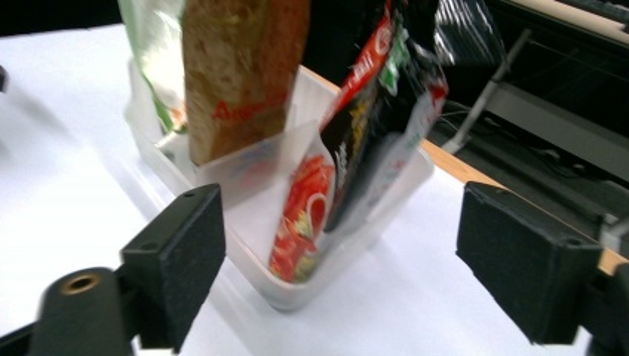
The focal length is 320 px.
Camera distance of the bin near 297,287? approx. 18.8 centimeters
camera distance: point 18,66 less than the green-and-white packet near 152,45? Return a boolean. false
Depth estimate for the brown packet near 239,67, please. approx. 19.4 centimeters
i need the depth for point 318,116 approx. 30.4 centimeters
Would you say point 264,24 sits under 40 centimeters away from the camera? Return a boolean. true
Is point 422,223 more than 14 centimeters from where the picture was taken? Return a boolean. true
